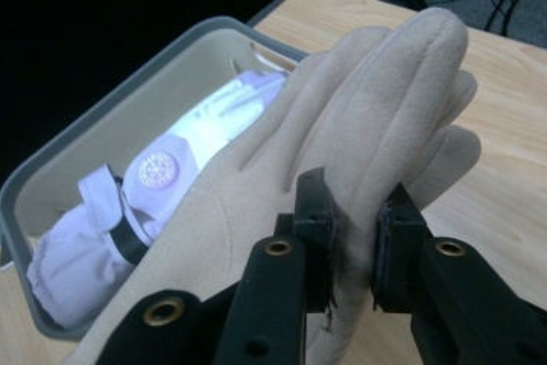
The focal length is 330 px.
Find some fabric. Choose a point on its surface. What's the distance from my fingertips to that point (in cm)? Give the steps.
Where the fingertips would meet: at (338, 201), depth ≈ 11.2 cm
Fabric: at (90, 251), depth ≈ 23.0 cm
Forward = object depth − fingertip depth = 23.0 − 11.2 = 11.8 cm
Right of the fingertips ≈ -16.5 cm
Down from the fingertips ≈ 4.2 cm
Distance = √(forward² + right² + down²) = √(11.8² + (-16.5)² + 4.2²) = 20.7 cm
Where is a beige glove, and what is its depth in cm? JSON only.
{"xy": [363, 110], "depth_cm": 8.5}
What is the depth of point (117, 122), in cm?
32.7
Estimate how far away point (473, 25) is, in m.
1.185
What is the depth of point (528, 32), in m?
1.123
